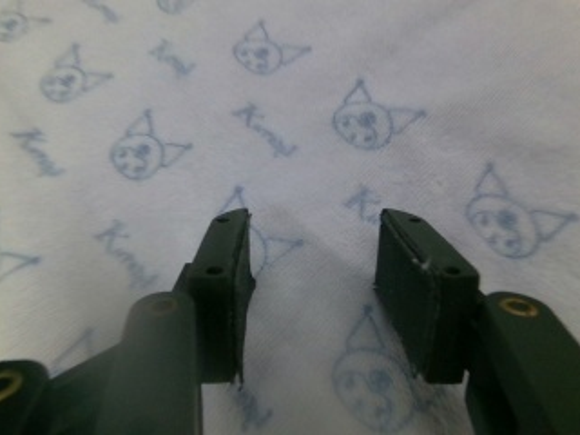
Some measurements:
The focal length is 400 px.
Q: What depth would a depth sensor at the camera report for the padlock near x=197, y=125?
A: not in frame
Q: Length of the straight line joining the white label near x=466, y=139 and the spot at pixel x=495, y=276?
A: not found
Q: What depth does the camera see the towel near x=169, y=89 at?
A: 17.5 cm
